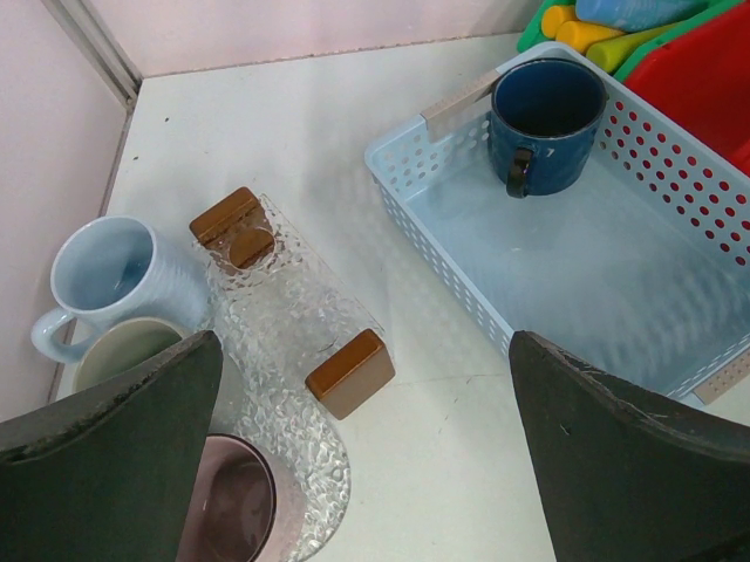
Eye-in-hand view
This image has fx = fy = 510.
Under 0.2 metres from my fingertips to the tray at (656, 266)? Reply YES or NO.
NO

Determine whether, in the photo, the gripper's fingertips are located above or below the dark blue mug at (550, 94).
In the photo, the gripper's fingertips are below the dark blue mug at (550, 94).

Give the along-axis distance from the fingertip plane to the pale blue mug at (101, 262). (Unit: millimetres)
For the fingertips to be even with the pale blue mug at (101, 262), the arm must advance 217 millimetres.

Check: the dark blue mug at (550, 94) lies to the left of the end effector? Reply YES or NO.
NO

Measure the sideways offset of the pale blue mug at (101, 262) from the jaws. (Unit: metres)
Relative to the jaws, the side-to-side position of the pale blue mug at (101, 262) is 0.234 metres to the left.

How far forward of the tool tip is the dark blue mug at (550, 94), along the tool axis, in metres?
To be level with the dark blue mug at (550, 94), the gripper must still advance 0.334 metres.

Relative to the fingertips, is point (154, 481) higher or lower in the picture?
In the picture, point (154, 481) appears lower than the fingertips.

